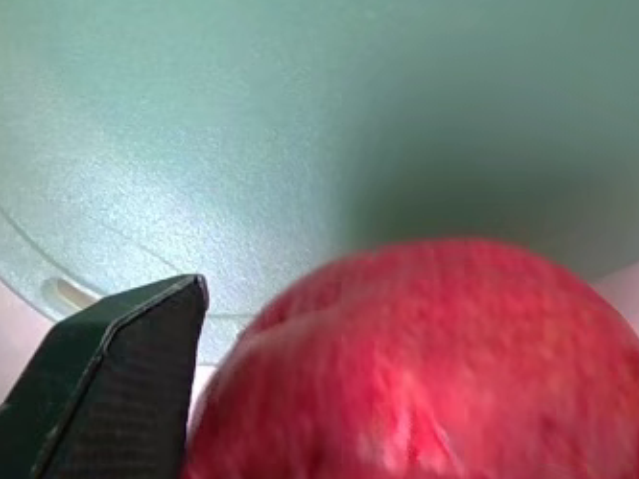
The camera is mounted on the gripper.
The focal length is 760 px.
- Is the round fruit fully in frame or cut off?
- It's cut off by the bottom edge of the frame.
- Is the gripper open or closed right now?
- I can't tell for sure, since only one dark finger-like part is visible at the lower left.
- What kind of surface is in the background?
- A smooth, pale green surface with a curved edge
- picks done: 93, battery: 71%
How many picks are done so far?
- 93 picks
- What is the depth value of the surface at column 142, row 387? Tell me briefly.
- In camera coordinates, the surface at column 142, row 387 has a depth of 3.1 in.
